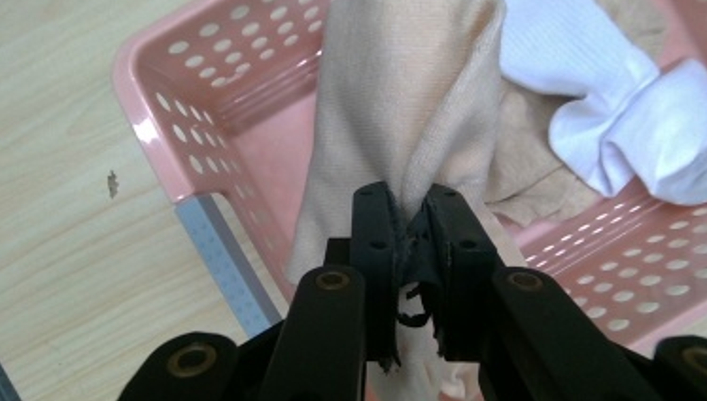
Query: Give me the range from the camera to the beige sock at pixel [407, 91]. Use centimetres. Round it. Answer in JSON.
Result: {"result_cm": 10}
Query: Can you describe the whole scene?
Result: A black two-jawed gripper pinches a piece of beige fabric above a pink plastic basket with rows of holes. More beige fabric and a white sock-like item lie in the basket. The basket sits on a pale wood-grain surface, with a light blue strip beside it.
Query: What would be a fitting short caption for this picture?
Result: Gripper holding beige fabric over a basket
Query: What's the camera's distance to the pink plastic basket at pixel [195, 74] in centimetres? Round it. Answer in JSON.
Result: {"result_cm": 20}
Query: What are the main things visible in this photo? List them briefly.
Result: Basket, beige fabric, white sock-like item, black gripper, wooden surface
Query: How far into the scene is the spot at pixel [51, 297], counting from the camera in centimetres? Round it. Answer in JSON.
Result: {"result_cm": 25}
